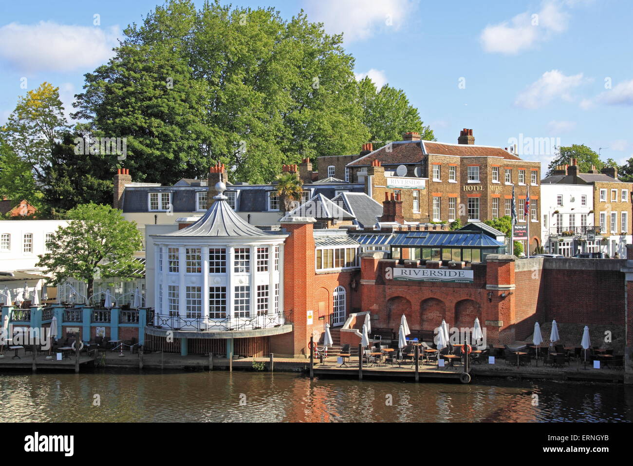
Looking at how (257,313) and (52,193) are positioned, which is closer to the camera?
(257,313)

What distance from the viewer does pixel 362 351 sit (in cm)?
4103

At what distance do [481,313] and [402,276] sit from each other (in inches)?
205

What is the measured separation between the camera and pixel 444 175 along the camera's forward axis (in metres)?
69.2

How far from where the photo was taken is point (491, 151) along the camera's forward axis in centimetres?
7456

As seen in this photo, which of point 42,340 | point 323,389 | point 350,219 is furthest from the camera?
point 350,219

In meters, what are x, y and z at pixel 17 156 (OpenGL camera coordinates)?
(-28.98, 7.44, -74.62)

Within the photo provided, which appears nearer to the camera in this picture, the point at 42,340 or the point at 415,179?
the point at 42,340

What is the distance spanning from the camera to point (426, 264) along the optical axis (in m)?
45.8

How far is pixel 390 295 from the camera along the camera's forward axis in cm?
4688

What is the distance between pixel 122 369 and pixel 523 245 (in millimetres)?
38405

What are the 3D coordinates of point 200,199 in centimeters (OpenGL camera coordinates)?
(-999, 292, -6644)

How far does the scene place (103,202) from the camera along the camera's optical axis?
7225 centimetres

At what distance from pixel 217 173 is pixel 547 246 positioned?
33.1 m

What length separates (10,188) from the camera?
74.8 metres

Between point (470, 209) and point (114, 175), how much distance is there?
1301 inches

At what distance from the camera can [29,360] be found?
141 ft

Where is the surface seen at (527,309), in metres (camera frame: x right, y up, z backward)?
(12.43, -4.50, -45.41)

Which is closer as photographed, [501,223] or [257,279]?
[257,279]

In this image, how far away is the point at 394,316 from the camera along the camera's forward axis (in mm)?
46969

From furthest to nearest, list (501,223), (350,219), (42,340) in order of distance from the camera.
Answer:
(501,223), (350,219), (42,340)

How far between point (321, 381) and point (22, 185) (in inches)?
1853

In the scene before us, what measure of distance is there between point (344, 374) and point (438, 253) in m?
10.2
